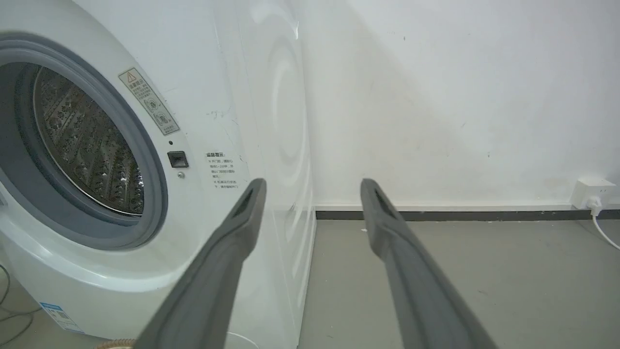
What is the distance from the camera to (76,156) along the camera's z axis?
1.921 feet

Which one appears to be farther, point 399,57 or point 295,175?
point 399,57

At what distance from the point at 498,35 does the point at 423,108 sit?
0.820ft

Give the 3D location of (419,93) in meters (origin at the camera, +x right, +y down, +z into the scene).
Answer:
(0.320, -0.228, 0.683)

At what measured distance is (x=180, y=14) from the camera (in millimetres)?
210

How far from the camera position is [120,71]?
26.2 cm

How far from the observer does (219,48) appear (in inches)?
8.66

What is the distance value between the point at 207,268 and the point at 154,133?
0.286m

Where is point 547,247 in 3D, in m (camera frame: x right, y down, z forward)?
(0.729, 0.231, 0.693)

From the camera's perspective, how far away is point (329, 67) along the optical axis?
0.685 meters

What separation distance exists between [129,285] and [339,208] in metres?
0.643

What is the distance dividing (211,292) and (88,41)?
0.337 metres

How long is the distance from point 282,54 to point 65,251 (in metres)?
0.562

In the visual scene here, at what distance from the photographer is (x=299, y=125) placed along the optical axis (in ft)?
1.940

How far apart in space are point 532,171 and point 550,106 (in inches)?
8.16

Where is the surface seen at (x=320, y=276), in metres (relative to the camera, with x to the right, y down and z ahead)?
(0.037, 0.307, 0.702)

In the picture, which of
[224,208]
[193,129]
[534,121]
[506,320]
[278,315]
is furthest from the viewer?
[534,121]

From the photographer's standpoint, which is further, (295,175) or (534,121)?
(534,121)

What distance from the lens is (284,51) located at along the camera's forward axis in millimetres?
457

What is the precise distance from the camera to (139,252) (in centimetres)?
40.2

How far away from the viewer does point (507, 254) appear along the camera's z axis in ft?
2.273

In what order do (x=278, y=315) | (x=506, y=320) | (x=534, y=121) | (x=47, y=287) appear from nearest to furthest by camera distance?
(x=278, y=315) < (x=47, y=287) < (x=506, y=320) < (x=534, y=121)
